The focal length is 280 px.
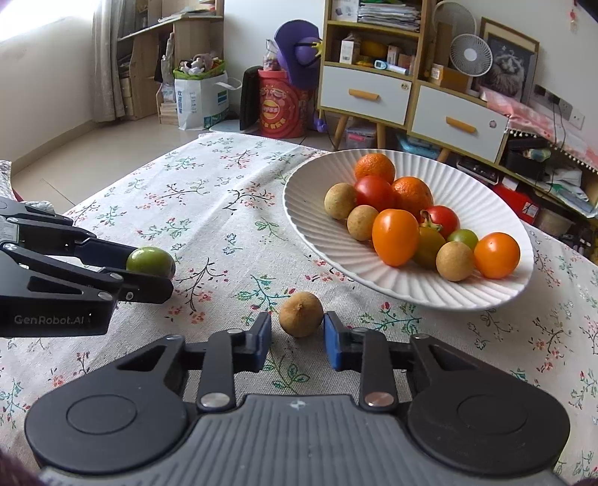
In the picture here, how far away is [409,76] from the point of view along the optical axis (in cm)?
82.2

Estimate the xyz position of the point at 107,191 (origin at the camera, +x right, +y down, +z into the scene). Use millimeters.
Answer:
(-239, -79, 285)

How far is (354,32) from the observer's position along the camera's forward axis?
0.877m

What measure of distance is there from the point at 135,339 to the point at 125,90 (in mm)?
2208

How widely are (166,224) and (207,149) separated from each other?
0.592ft

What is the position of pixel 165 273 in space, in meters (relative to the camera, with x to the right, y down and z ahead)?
(-0.086, 0.012, 0.168)

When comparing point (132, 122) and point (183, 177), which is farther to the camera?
point (132, 122)

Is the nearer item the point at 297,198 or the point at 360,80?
the point at 297,198

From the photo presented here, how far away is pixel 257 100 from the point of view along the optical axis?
1.227 metres

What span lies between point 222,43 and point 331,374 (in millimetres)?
1863

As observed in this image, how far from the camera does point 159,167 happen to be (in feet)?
1.077

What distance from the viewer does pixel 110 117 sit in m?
1.571

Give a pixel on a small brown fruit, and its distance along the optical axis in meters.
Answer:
(301, 314), 0.151 meters

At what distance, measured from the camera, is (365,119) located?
1106 mm

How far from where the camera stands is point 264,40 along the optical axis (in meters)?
1.186

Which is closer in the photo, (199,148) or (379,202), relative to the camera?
(379,202)

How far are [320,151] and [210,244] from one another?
21.9 centimetres

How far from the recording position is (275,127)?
1254 mm
